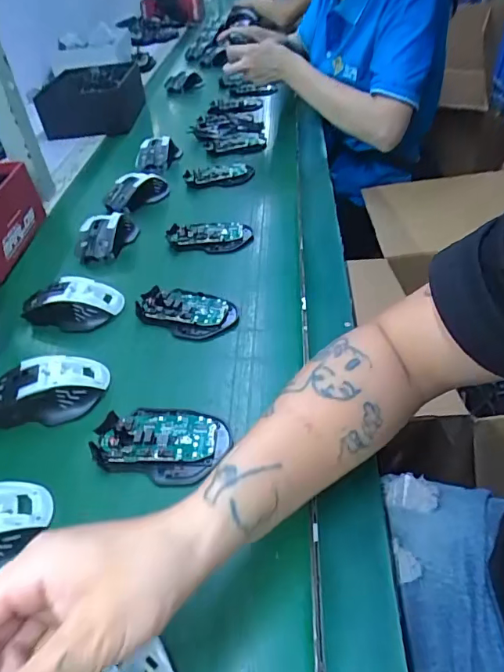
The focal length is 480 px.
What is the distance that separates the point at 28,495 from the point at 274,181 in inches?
28.89

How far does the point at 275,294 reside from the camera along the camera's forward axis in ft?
1.877

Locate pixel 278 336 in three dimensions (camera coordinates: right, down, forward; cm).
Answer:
(2.8, 0.0, 51.5)

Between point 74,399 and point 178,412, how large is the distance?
10.0 cm

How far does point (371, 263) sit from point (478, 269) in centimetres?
54.7

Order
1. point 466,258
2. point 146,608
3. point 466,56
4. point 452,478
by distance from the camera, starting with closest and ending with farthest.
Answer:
point 146,608 → point 466,258 → point 452,478 → point 466,56

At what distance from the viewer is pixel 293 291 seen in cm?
57.6

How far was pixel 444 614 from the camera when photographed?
1.381 ft

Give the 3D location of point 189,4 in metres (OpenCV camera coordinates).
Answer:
(-0.224, -1.196, 1.718)

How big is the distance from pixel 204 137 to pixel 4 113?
14.76 inches

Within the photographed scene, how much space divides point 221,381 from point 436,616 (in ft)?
0.939

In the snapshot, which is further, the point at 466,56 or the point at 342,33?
the point at 466,56

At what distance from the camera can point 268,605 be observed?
32.2 centimetres

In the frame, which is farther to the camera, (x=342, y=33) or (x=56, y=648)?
(x=342, y=33)

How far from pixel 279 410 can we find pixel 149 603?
0.472 ft

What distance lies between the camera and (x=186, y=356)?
1.652 feet

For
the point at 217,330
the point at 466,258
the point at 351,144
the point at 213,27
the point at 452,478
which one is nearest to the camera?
the point at 466,258

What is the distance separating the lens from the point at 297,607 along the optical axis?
32.3 cm

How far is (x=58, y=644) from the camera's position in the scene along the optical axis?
20.0 centimetres

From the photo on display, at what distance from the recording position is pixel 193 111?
1304 mm

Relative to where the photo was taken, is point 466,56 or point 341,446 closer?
point 341,446

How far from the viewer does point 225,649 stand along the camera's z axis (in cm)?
30.1

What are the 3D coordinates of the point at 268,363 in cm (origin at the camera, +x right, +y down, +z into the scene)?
(1.7, 2.8, 48.6)
